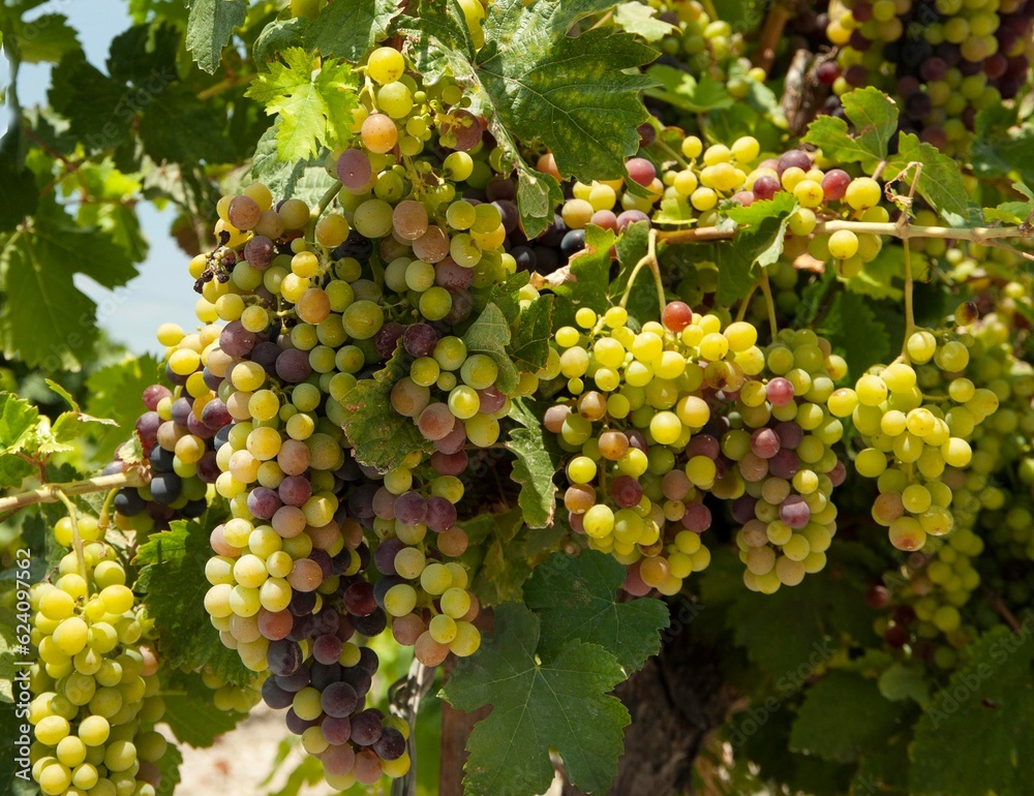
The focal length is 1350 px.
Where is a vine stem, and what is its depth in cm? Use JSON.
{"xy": [75, 538], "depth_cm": 72.5}
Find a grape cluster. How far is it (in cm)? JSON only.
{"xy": [916, 433], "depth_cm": 71.6}
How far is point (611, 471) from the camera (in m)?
0.732
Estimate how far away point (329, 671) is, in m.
0.682
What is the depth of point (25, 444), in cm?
74.9
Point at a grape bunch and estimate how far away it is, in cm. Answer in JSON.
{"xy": [787, 460], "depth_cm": 73.1}
